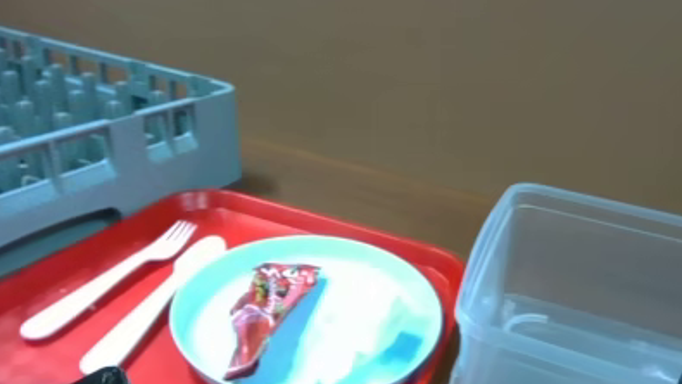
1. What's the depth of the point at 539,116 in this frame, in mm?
565 mm
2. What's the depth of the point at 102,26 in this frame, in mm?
812 mm
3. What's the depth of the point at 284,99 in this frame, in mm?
709 mm
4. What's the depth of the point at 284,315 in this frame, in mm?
389 mm
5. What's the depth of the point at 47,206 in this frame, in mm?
447 mm
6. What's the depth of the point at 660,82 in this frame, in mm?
499 mm
